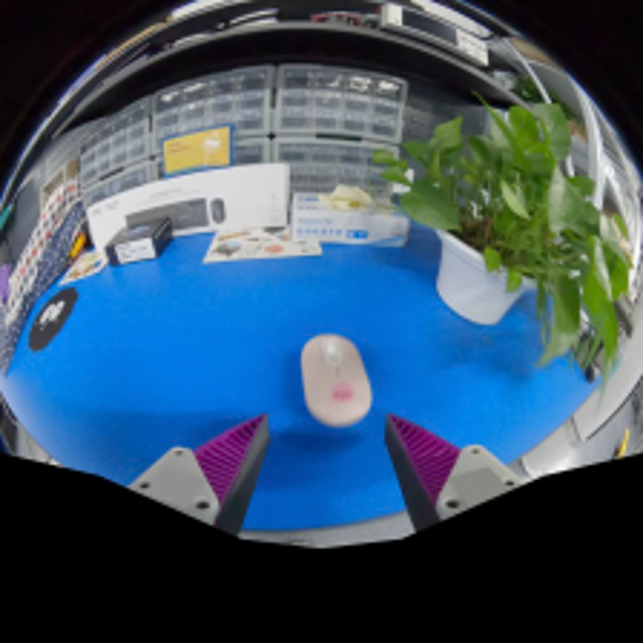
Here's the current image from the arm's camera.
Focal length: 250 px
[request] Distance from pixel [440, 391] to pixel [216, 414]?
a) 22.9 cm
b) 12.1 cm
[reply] a
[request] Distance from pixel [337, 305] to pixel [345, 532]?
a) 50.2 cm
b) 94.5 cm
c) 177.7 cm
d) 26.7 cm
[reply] d
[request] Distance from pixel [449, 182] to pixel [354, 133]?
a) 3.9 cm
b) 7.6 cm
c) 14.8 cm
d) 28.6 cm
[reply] d
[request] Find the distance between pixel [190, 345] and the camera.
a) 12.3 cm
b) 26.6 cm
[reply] b
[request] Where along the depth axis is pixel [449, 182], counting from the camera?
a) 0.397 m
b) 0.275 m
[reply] b
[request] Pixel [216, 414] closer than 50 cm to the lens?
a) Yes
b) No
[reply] a
